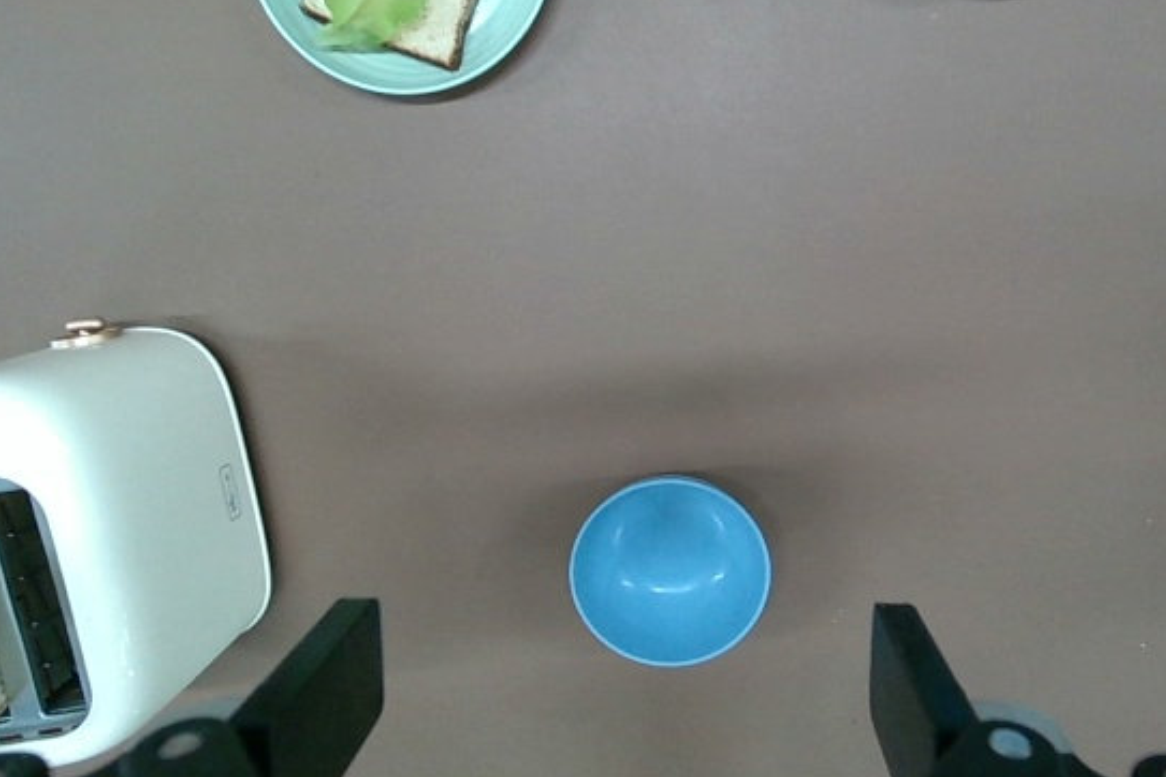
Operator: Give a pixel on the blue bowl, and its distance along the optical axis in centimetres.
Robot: [671, 574], 59.9 centimeters
